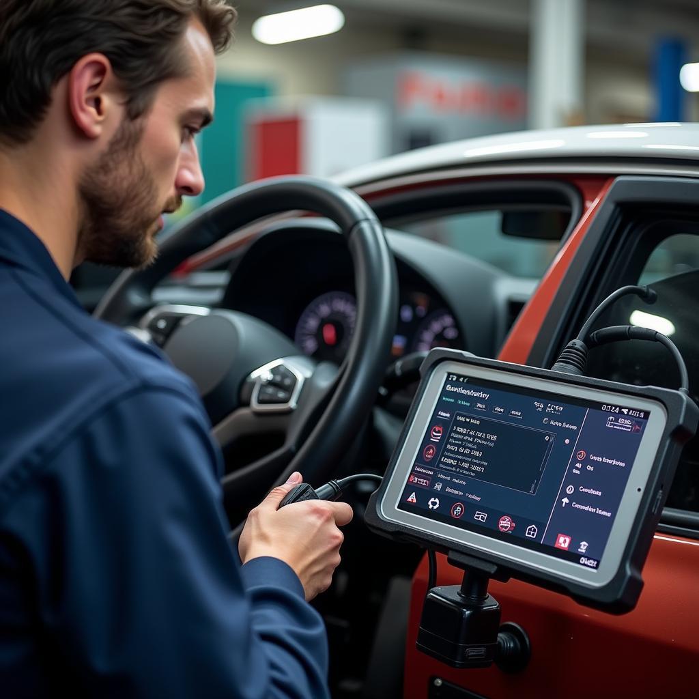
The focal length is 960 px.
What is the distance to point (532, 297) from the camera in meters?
1.30

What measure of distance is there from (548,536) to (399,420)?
685mm

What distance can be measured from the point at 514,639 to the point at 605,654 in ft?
0.34

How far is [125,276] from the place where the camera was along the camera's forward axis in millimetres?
1749

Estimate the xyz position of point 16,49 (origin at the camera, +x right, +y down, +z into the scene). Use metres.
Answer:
(-0.29, -0.26, 0.84)

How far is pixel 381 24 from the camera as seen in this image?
13188 mm

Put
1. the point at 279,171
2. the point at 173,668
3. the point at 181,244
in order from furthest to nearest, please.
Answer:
the point at 279,171 > the point at 181,244 > the point at 173,668

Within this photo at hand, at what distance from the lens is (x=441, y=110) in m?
11.6

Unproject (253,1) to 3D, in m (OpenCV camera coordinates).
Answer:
(-1.13, -4.11, 11.30)

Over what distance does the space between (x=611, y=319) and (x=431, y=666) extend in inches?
19.3

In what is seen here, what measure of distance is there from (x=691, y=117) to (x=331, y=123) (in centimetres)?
869

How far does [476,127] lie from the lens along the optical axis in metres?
11.9

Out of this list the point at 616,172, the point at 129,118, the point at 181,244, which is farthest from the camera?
the point at 181,244

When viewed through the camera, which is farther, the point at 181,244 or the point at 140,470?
the point at 181,244

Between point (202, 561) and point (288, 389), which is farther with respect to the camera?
point (288, 389)

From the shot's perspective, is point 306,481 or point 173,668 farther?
point 306,481

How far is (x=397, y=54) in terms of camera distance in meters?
12.6

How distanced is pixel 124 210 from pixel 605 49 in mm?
15803

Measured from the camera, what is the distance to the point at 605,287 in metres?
1.25

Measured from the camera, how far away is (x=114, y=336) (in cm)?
75

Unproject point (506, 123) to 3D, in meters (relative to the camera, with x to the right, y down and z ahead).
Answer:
(2.03, -2.92, 12.34)

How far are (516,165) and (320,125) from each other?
8.13 m

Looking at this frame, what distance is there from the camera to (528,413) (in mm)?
1016
